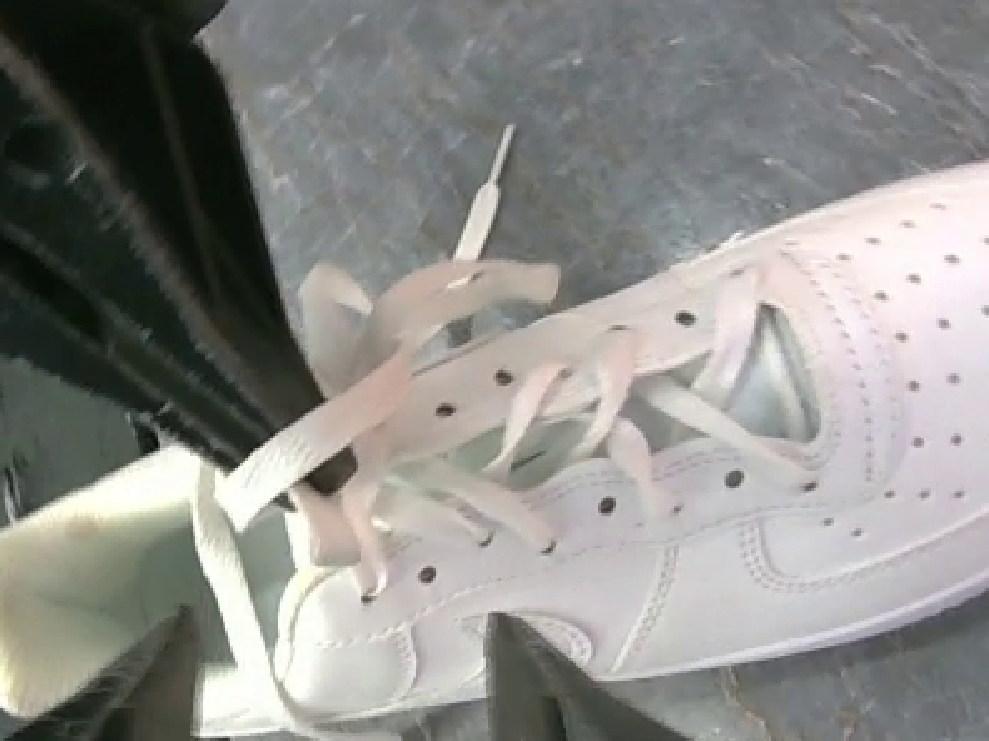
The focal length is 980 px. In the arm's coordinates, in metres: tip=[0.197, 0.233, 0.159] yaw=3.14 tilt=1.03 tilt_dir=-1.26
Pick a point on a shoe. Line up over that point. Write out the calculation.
Shoe: at (797, 444)
Spot straight below the gripper: (581, 622)
Offset right in the image ≈ 0.062 m
Offset up in the image ≈ 0.036 m
Image right, in the arm's axes = (cos(yaw), sin(yaw)) = (cos(3.14), sin(3.14)) = (-1.000, 0.002)
Image up, in the arm's axes = (-sin(yaw), cos(yaw)) = (-0.002, -1.000)
Move = offset right × image right + offset up × image up = 0.062 × (-1.000, 0.002) + 0.036 × (-0.002, -1.000) = (-0.062, -0.036) m
Target = tip + move = (0.197, 0.233) + (-0.062, -0.036) = (0.135, 0.197) m
Length of the move = √((-0.062)² + (-0.036)²) = 0.072 m
Lined up before the move (within 0.02 m)? 0.072 ≥ 0.02, so no
